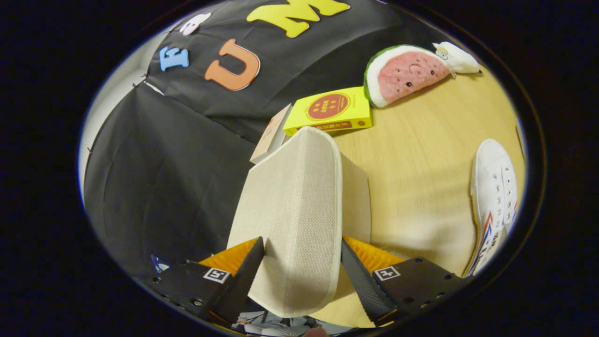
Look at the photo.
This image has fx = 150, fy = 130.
Query: Tell me how far into the scene the yellow book @ column 333, row 111 sits, measured from the camera. A rough figure will do. Write numbers in words.
Result: three hundred seventy-two millimetres
Query: Is it more than 100 millimetres from the camera to the wooden table @ column 420, row 187?
Result: yes
Query: Can you measure the yellow book @ column 333, row 111 to the wooden table @ column 420, row 187? A rough figure will do. Write numbers in words.
Result: three hundred five millimetres
Query: Check whether pixel column 382, row 99 lies at a greater depth than pixel column 226, row 186.
Result: no
Query: How far from the camera would you say pixel column 198, row 229 is? A rough figure will do. Write numbers in words.
Result: six hundred ninety-three millimetres
Query: How much farther into the scene does pixel column 205, row 215 lie than pixel column 376, row 258? A rough figure will do. Write numbers in words.
Result: six hundred fifty-two millimetres
Query: What's the distance between pixel column 231, row 166 and pixel column 376, row 258? A rough figure will do. Write numbers in words.
Result: nine hundred thirty-one millimetres
